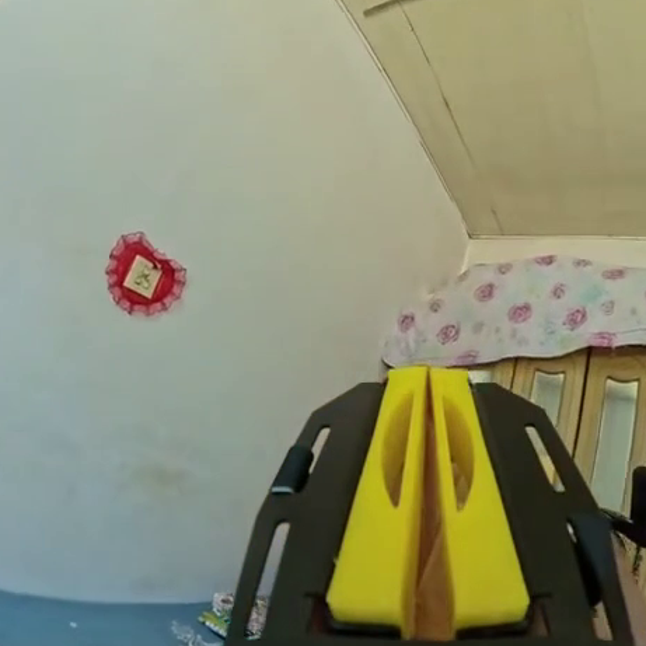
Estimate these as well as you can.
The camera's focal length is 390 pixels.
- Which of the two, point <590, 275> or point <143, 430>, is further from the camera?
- My answer is point <590, 275>.
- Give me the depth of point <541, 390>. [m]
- About 1.76 m from the camera.
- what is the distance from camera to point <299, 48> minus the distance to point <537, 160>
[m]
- Just about -0.45 m.
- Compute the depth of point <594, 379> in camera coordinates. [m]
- I'd estimate 1.58 m.
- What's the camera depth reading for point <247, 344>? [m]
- Depth: 1.71 m.
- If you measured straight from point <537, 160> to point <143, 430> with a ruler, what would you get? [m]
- About 2.74 m.
